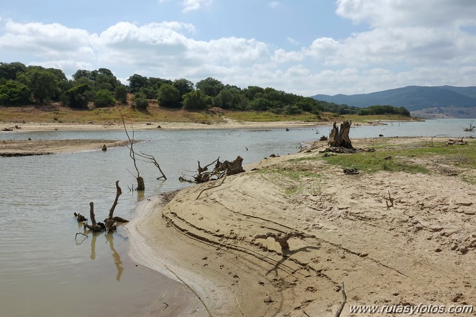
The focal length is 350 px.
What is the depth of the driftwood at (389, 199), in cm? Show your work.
Edges: (387, 190), (393, 207)
Real span ≈ 38.2 cm
Span in the image = √((393 − 387)² + (207 − 190)²) = 18 px
Distance from the camera = focal length × real span ÷ span in the image = 350 × 38.2 ÷ 18 = 742.8 cm
